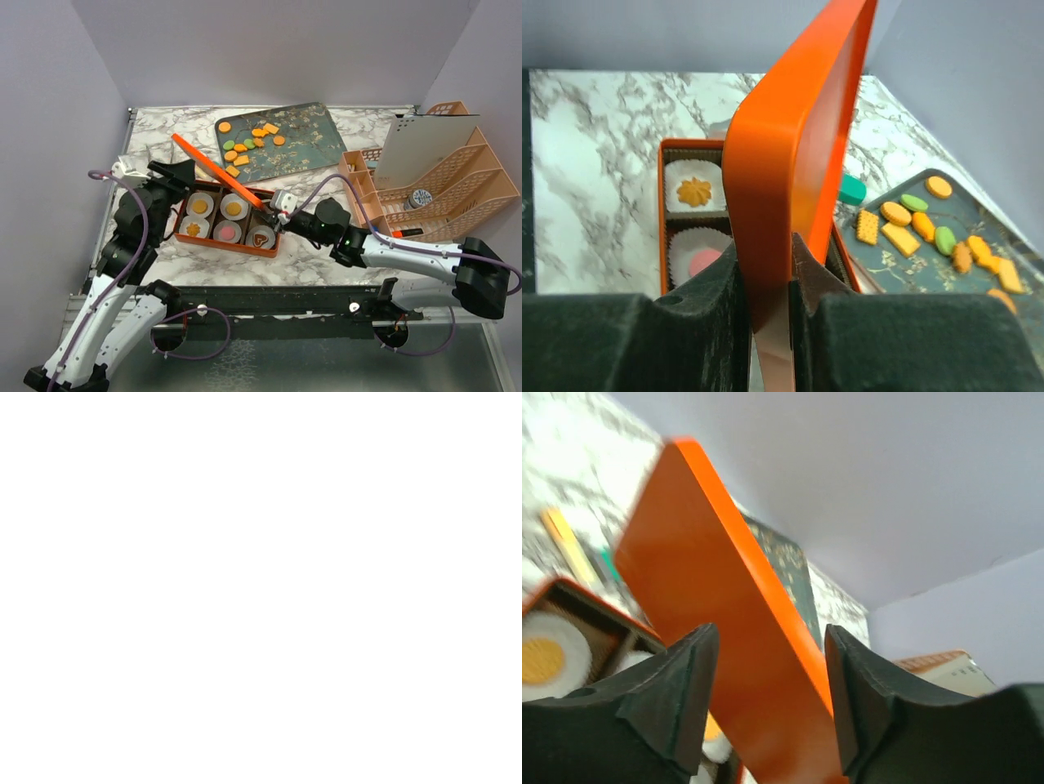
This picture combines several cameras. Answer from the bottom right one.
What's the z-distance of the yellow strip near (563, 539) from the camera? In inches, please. Approximately 15.4 inches.
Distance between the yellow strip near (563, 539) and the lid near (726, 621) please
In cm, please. Approximately 29.9 centimeters.
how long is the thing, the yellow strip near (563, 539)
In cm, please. Approximately 11.0 centimeters.
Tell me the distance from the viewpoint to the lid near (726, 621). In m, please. Approximately 0.224 meters.
